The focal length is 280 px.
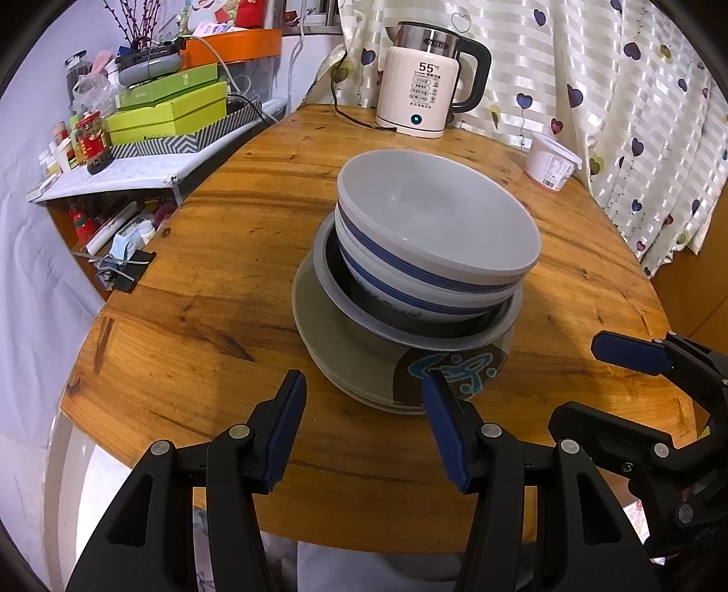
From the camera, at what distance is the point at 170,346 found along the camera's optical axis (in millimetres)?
169

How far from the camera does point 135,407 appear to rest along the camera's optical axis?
0.137 metres

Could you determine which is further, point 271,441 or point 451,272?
point 451,272

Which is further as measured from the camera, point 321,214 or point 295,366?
point 321,214

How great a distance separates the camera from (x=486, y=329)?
13.2cm

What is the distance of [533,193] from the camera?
15.56 inches

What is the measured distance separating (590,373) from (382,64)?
0.721 meters

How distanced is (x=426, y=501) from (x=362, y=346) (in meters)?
0.102

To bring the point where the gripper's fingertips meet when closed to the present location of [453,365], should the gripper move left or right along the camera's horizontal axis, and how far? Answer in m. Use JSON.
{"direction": "right", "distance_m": 0.054}

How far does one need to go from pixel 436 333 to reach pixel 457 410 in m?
0.050

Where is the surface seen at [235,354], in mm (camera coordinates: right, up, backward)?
(-86, -33, -175)

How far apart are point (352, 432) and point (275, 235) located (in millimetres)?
184

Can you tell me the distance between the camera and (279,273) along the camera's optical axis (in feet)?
0.721

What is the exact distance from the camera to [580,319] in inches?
9.09

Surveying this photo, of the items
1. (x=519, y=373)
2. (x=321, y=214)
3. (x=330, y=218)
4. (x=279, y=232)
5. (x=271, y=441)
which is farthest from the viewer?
(x=321, y=214)

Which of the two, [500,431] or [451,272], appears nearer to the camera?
[500,431]

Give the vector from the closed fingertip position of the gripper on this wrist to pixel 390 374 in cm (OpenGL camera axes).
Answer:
(1.6, -0.2, -1.6)

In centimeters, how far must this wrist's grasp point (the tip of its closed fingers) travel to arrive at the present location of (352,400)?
4.4

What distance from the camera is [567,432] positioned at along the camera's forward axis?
0.078 meters

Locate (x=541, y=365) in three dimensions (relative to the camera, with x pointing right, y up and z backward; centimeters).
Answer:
(15.0, -5.0, -19.4)

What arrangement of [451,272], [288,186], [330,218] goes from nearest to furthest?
[451,272]
[330,218]
[288,186]

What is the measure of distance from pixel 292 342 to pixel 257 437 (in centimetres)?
11.4

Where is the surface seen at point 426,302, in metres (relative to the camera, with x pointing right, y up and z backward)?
(0.027, 0.001, -0.116)

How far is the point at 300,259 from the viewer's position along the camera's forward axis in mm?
231

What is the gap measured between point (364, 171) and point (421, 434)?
0.157 m

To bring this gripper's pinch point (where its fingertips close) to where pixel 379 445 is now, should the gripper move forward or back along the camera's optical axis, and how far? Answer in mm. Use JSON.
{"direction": "forward", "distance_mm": 21}

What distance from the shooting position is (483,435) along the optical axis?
0.240ft
